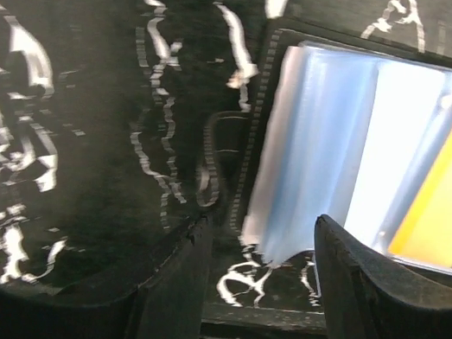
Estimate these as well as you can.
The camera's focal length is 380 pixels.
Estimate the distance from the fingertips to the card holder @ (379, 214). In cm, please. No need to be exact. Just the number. 6
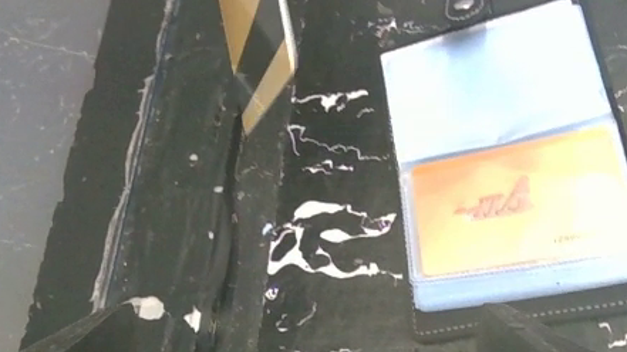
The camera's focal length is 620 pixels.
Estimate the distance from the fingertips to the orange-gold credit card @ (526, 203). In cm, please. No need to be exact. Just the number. 15
